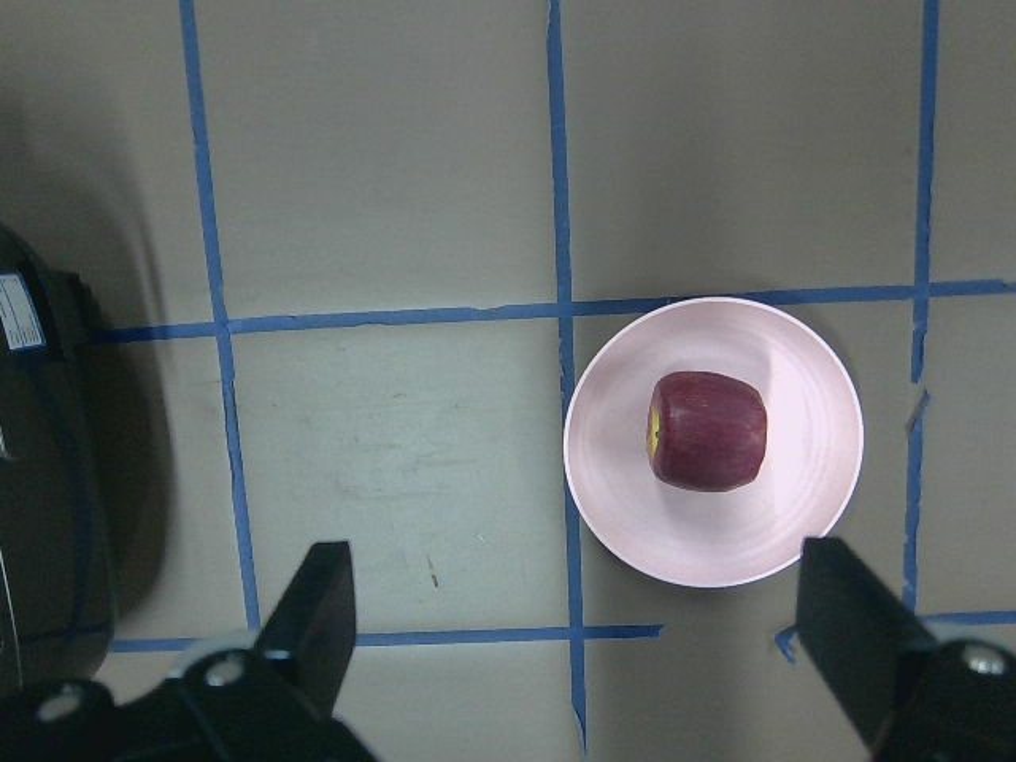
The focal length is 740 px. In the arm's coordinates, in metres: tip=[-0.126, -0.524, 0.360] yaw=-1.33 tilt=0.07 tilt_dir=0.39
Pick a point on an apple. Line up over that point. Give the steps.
Apple: pixel (710, 431)
Where the gripper would land: (555, 364)
Error right in the picture ≈ 0.090 m
Error up in the picture ≈ -0.030 m
Picture right, in the arm's axes = (cos(yaw), sin(yaw)) = (cos(-1.33), sin(-1.33)) = (0.238, -0.971)
Picture up, in the arm's axes = (-sin(yaw), cos(yaw)) = (0.971, 0.238)
Move = error right × picture right + error up × picture up = 0.090 × (0.238, -0.971) + (-0.030) × (0.971, 0.238) = (-0.008, -0.095) m
New position = tip + move = (-0.126, -0.524) + (-0.008, -0.095) = (-0.134, -0.619) m
Length of the move = √((-0.008)² + (-0.095)²) = 0.095 m
Lined up to begin with (within 0.02 m)? 0.095 ≥ 0.02, so no
